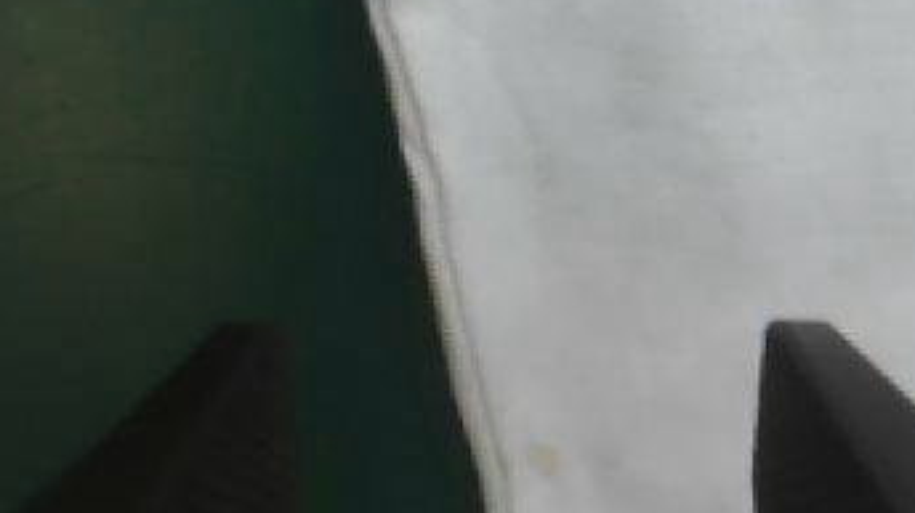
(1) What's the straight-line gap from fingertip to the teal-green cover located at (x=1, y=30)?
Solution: 0.092 metres.
